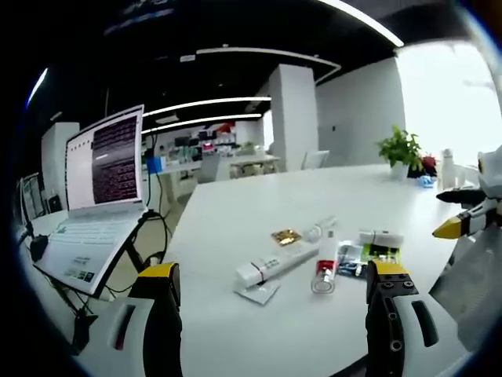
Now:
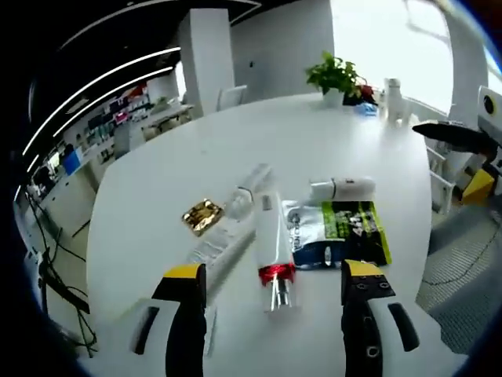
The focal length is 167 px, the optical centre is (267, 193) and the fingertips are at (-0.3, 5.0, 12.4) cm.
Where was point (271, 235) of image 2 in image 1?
[329, 249]
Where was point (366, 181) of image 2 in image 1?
[398, 235]
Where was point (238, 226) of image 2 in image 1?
[309, 245]
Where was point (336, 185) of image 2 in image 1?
[376, 234]
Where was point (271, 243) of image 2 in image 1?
[328, 253]
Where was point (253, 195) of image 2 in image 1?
[323, 230]
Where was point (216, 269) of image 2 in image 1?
[288, 264]
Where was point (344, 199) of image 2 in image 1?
[380, 244]
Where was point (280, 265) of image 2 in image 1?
[330, 262]
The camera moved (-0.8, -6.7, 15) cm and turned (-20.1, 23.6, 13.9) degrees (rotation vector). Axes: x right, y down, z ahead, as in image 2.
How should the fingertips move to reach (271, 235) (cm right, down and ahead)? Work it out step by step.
In image 1: (329, 249)
Lens distortion: too large to triangulate
Depth by eye ≈ 18.0 cm
Right of the camera = (x − centre x) × depth ÷ focal length = (271 − 267) × 18.0 ÷ 167 = 0.4 cm
Down from the camera = (y − centre y) × depth ÷ focal length = (235 − 193) × 18.0 ÷ 167 = 4.5 cm
Offset = (right, down, depth) − fingertips = (0.4, 4.5, 18.0) − (-0.3, 5.0, 12.4) = (0.7, -0.5, 5.6) cm
If I closed now, would that point be between the fingertips? no
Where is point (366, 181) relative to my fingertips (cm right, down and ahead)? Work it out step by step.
In image 1: (398, 235)
Lens distortion: too large to triangulate
Depth by eye ≈ 25.2 cm
Right of the camera ≈ 17.1 cm
Down from the camera ≈ -2.1 cm
Offset = (right, down, depth) − fingertips = (17.1, -2.1, 25.2) − (-0.3, 5.0, 12.4) = (17.4, -7.1, 12.8) cm
If I closed now, would that point be between the fingertips? no
